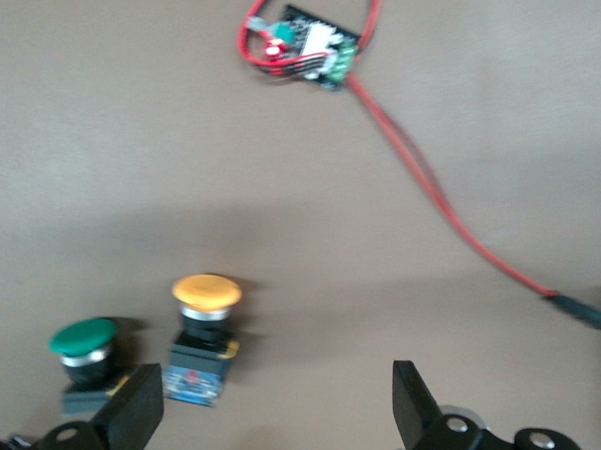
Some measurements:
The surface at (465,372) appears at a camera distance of 10.4 inches.
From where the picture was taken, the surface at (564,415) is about 10.4 inches away.
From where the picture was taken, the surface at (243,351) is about 10.7 inches away.
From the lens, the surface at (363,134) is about 9.5 inches away.
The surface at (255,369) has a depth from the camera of 10.8 inches.
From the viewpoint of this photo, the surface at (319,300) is 10.3 inches away.
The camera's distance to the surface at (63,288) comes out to 10.7 inches.
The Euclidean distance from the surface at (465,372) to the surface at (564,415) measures 3.0 inches.
